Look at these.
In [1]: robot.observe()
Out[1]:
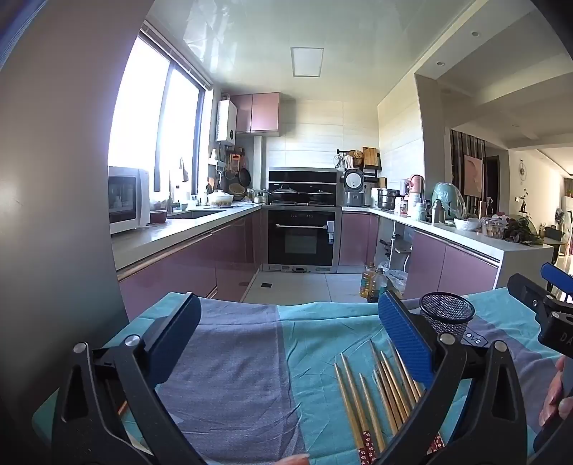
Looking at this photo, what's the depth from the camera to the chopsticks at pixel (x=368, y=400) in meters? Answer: 0.16
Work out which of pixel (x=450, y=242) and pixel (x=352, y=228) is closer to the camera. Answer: pixel (x=450, y=242)
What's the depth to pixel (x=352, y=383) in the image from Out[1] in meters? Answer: 0.19
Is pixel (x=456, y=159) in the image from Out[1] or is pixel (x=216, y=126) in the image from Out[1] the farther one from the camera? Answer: pixel (x=456, y=159) in the image from Out[1]
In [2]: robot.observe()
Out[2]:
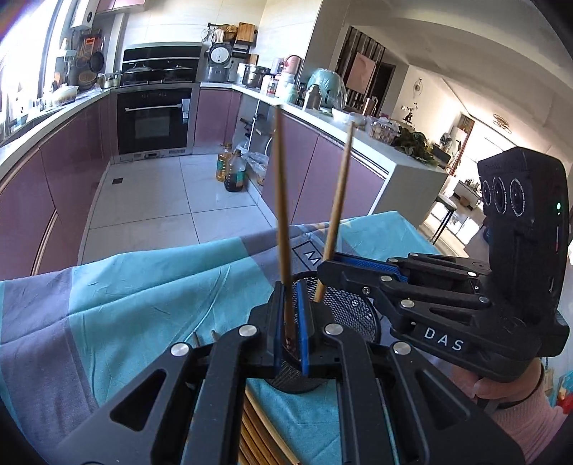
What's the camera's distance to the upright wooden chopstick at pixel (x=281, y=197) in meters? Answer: 0.13
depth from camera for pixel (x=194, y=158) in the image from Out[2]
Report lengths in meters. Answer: 2.03
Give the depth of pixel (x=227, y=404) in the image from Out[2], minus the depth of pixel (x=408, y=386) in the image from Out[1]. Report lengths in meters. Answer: -0.12
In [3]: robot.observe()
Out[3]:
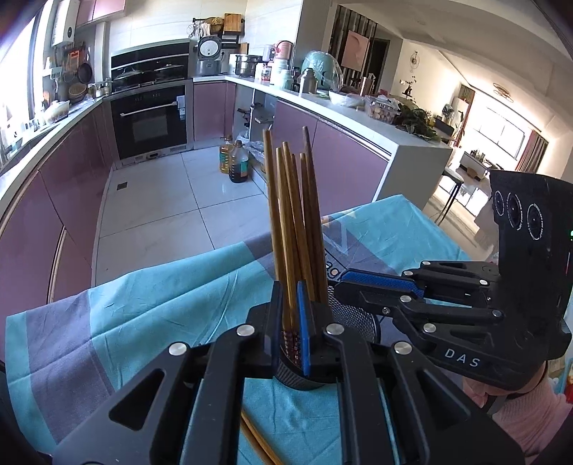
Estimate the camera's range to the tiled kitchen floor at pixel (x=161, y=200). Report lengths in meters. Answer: 1.44
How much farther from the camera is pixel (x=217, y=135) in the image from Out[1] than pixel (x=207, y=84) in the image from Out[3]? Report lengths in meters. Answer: 0.61
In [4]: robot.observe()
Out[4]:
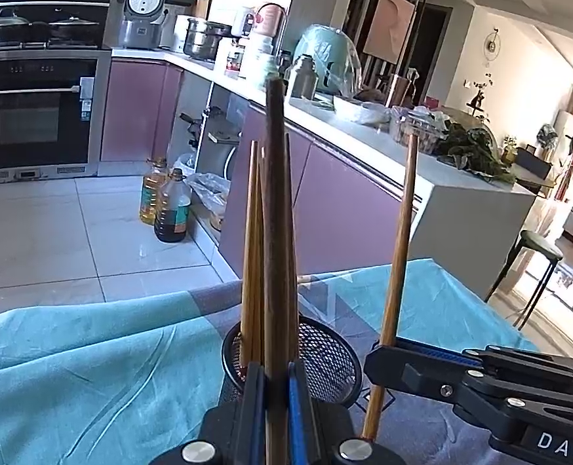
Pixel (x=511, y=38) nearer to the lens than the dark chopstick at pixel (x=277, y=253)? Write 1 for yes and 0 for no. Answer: 0
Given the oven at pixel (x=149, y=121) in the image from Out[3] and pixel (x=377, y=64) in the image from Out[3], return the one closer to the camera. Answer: oven at pixel (x=149, y=121) in the image from Out[3]
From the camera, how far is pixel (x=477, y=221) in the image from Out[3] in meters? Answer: 2.54
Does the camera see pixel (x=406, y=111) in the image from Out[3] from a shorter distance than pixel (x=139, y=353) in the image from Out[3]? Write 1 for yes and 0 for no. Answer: 0
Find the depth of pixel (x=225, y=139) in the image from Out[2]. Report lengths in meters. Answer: 2.13
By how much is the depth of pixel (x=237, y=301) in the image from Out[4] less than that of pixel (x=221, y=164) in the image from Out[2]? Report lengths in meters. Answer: 1.29
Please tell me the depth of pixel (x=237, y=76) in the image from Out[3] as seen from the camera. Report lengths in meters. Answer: 1.61
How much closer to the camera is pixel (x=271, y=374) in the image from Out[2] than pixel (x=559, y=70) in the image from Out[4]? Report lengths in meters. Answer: 4.29
